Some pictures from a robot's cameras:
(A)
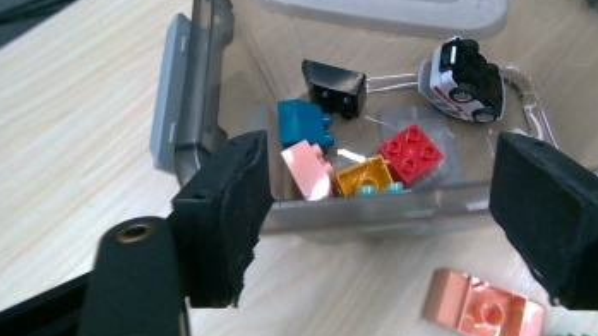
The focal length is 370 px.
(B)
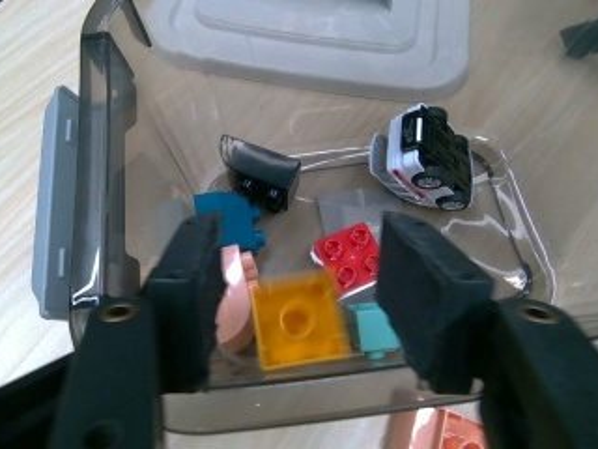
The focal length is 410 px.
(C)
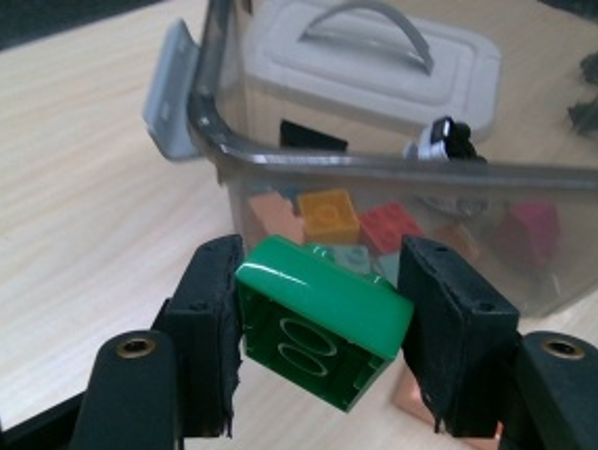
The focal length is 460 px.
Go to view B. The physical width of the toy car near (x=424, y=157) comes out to 6.2 cm.
